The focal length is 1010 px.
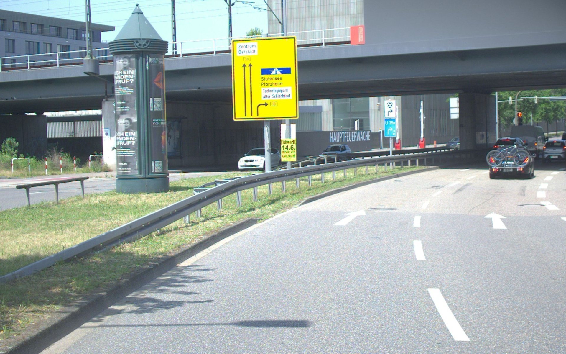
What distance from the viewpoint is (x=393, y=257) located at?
14.4m

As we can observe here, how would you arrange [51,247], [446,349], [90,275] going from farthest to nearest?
[51,247]
[90,275]
[446,349]

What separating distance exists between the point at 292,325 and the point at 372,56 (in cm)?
4901

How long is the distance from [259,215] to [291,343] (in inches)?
509

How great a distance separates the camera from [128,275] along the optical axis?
11.1 m

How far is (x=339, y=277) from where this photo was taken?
39.8 feet

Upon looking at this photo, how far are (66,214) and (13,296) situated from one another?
1154 centimetres

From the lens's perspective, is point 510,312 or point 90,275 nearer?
point 510,312

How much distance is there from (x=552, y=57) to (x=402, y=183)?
58.3ft

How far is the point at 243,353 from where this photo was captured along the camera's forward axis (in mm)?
7565

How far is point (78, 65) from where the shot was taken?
6566 cm

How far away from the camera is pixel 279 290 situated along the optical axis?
36.0ft

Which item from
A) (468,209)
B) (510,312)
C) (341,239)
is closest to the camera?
(510,312)

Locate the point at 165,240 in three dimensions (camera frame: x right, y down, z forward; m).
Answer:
(-1.71, 0.99, 14.91)

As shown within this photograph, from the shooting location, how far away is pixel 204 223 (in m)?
18.3

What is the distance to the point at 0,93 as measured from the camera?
2850 inches

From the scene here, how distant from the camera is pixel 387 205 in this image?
26542 mm

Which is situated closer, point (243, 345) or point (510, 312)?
point (243, 345)

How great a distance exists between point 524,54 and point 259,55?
2009 cm

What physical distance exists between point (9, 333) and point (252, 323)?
2.23 meters

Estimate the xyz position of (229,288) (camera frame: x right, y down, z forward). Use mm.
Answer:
(-566, 1254, 11084)

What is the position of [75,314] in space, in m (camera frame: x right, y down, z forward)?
(-1.73, 1.18, 8.49)

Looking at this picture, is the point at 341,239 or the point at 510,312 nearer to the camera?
the point at 510,312
